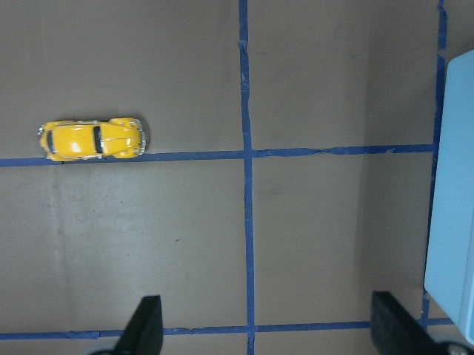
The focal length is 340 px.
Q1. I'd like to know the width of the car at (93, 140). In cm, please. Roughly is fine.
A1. 5 cm

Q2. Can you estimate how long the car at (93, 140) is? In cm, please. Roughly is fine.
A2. 13 cm

